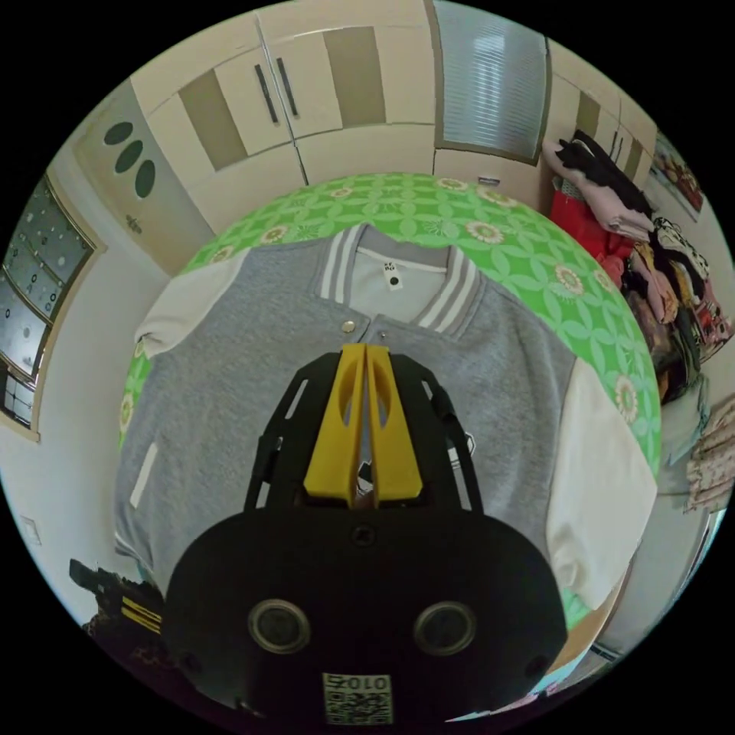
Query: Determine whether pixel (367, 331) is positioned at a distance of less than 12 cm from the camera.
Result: no
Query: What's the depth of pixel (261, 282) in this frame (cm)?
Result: Around 30.4 cm.
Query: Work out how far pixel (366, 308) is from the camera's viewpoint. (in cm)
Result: I'd say 26.7 cm.
